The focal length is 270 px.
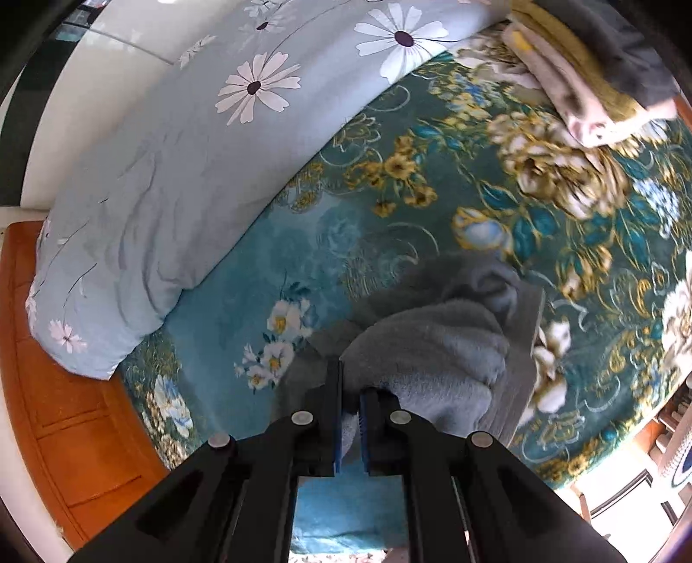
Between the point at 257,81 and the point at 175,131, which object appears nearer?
the point at 257,81

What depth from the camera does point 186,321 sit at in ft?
1.781

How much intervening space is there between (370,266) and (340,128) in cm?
23.3

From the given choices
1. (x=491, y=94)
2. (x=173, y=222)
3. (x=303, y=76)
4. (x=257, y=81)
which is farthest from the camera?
(x=173, y=222)

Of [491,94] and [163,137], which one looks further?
[163,137]

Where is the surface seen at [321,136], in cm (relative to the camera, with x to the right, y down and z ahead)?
(-3.9, -25.8, 36.9)

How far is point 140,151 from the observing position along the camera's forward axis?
514 mm

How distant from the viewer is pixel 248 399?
18.95 inches

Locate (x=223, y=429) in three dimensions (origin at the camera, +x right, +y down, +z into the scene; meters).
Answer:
(-0.287, 0.310, 0.524)

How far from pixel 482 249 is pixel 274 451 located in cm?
33.2

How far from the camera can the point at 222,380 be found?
0.506m

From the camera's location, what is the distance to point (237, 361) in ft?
1.587

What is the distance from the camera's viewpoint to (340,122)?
0.358m

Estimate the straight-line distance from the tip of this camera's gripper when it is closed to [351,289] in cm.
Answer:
25.8

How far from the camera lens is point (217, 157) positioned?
1.328 feet

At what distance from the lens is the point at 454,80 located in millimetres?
292

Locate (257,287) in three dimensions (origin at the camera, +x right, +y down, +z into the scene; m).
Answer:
(-0.155, -0.018, 0.450)

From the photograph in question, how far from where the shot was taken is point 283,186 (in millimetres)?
414

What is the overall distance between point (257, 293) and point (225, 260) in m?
0.105

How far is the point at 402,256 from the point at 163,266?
478 millimetres

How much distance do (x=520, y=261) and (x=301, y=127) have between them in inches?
14.96

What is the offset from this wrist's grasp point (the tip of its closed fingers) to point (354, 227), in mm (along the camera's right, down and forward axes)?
(12, -138, 246)

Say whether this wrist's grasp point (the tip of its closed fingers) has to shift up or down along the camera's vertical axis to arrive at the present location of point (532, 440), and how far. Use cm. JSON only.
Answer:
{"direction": "down", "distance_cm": 17.6}

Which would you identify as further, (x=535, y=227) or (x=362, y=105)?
(x=362, y=105)

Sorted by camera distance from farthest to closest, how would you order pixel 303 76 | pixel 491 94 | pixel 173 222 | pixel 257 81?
pixel 173 222 → pixel 257 81 → pixel 303 76 → pixel 491 94

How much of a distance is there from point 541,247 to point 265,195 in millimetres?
432

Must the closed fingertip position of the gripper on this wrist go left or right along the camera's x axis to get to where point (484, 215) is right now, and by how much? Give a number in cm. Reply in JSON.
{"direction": "right", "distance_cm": 18.1}
